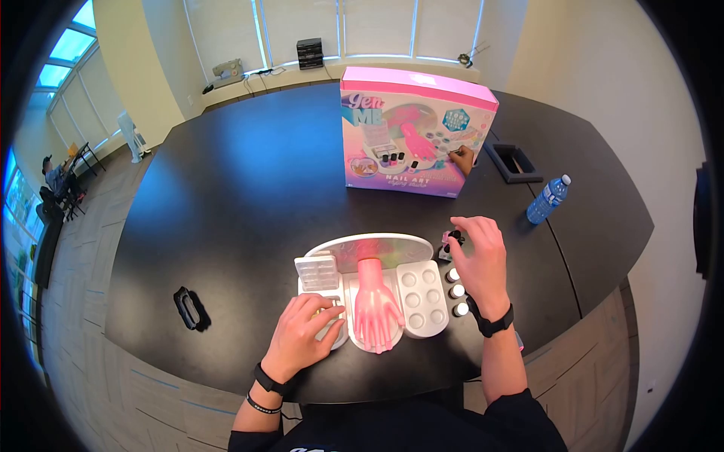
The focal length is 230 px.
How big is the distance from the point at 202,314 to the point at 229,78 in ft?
8.23

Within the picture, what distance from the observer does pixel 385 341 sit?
14.28 inches

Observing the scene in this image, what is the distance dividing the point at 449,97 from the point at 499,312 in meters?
0.38

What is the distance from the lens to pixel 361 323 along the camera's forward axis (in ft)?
1.25

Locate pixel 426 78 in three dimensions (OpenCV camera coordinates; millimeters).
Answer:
(132, -276, 375)

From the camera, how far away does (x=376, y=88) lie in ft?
1.22

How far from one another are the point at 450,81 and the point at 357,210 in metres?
0.39

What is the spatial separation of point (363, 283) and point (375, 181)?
279mm

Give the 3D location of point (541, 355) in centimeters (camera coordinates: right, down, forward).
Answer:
(117.4, 86.0, 93.7)

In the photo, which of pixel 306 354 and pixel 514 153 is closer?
pixel 306 354

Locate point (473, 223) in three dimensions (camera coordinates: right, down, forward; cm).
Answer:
(16.8, 0.5, 30.9)

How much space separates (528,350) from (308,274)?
23.12 inches

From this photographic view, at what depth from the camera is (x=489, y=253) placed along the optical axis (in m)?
0.28

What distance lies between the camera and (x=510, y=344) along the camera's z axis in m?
0.27

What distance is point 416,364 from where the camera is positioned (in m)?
0.41

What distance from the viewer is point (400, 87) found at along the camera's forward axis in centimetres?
36.6

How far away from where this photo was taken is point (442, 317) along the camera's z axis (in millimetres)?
404

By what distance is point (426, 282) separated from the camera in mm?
443

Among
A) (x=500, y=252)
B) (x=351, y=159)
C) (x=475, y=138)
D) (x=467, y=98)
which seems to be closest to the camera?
(x=500, y=252)

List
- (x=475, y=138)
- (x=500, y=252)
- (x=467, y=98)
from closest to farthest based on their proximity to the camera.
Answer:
(x=500, y=252) → (x=467, y=98) → (x=475, y=138)

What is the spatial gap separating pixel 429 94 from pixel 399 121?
8.5 cm

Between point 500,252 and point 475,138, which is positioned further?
point 475,138

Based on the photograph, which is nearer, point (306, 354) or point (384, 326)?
point (306, 354)
